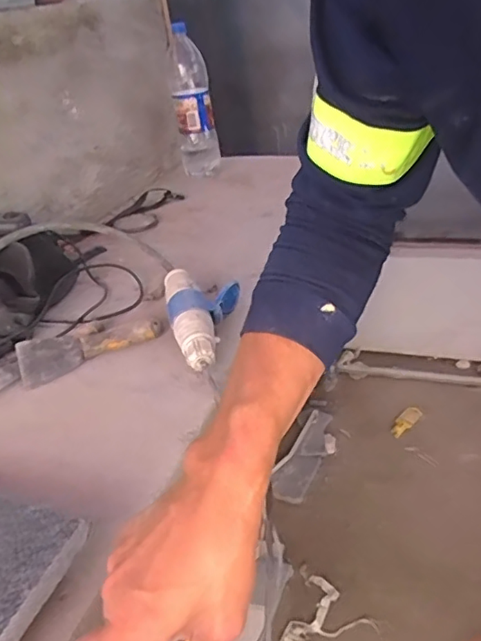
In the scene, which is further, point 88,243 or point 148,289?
point 88,243

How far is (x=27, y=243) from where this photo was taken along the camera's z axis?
0.827 metres

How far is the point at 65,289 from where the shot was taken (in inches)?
33.66

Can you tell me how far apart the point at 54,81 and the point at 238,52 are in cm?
90.6

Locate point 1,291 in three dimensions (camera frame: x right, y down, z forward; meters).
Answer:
(-0.338, -0.041, 0.775)

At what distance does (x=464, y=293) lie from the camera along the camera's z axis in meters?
1.648

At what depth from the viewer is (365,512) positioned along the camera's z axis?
135.4cm

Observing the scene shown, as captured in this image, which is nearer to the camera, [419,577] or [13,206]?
[13,206]

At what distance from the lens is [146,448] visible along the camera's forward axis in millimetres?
543

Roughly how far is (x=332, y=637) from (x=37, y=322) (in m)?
0.848

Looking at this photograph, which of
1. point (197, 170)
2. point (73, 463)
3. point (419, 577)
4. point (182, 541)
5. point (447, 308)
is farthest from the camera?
point (447, 308)

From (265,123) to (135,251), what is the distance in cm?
111.3

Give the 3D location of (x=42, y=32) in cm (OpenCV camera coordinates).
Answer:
(-35.1, -51.0, 96.5)

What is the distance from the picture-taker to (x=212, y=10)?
1.602m

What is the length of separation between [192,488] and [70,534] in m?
0.138

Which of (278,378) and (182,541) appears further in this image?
(278,378)

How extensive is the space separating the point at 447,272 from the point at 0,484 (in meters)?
1.417

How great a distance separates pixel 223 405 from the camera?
0.366 metres

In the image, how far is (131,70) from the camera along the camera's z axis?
122.8cm

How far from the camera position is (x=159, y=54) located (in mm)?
1306

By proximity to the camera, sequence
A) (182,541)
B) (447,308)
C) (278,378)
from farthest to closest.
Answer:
1. (447,308)
2. (278,378)
3. (182,541)

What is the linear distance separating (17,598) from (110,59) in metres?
1.089

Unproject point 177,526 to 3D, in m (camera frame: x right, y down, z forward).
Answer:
(-0.038, 0.123, 0.328)
